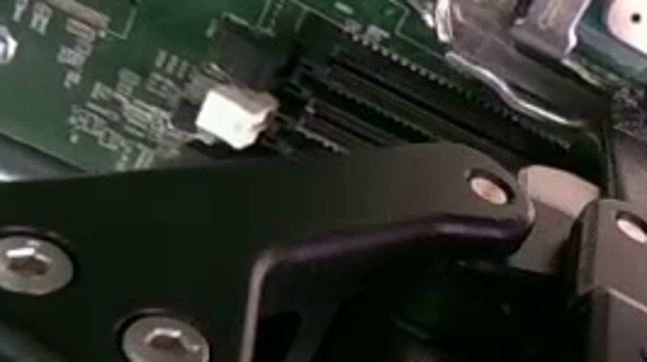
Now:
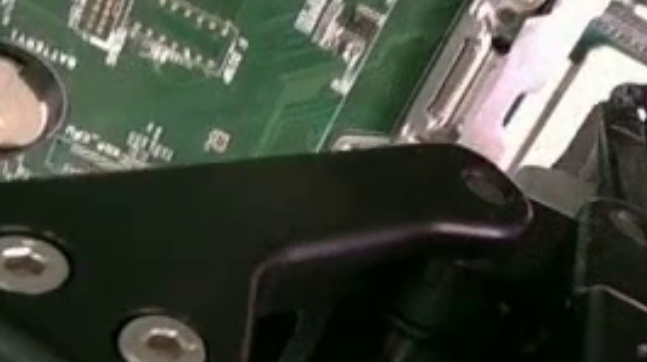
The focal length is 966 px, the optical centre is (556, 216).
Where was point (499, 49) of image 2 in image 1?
out of view
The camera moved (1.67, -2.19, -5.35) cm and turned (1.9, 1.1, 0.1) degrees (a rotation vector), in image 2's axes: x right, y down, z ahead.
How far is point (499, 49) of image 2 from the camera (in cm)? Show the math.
Same point in image 1: out of view, so can't triangulate
Depth by eye ≈ 18.3 cm
